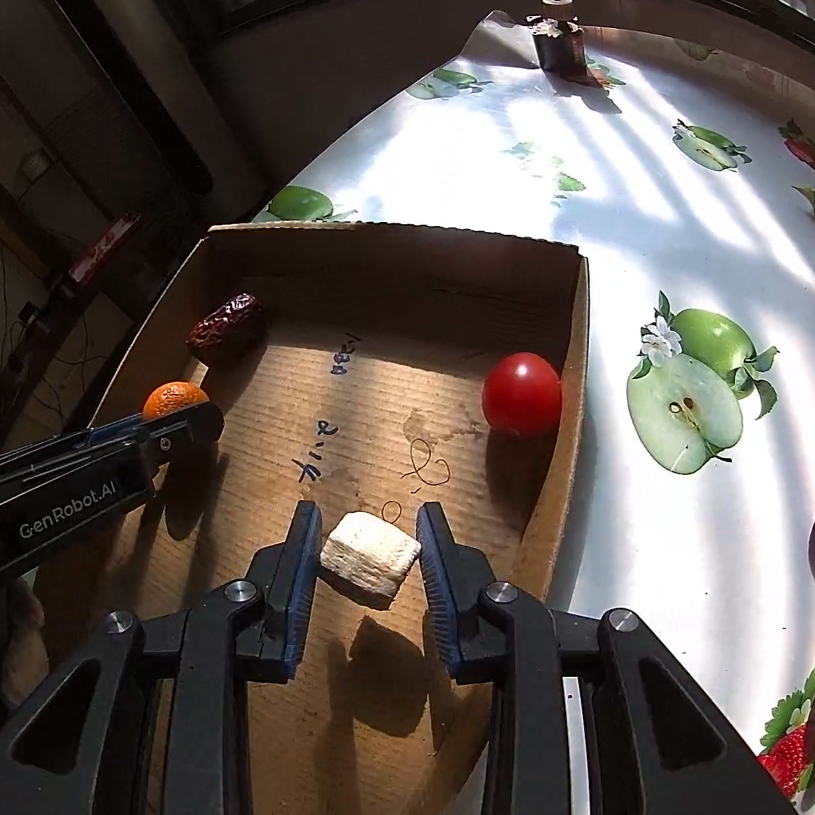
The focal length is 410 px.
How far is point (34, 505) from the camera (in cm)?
7.5
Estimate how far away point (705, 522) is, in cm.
11.2
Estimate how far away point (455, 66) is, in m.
0.33
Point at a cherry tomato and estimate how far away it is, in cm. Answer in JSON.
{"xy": [522, 394], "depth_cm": 13.1}
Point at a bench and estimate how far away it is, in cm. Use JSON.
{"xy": [640, 225], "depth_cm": 18.2}
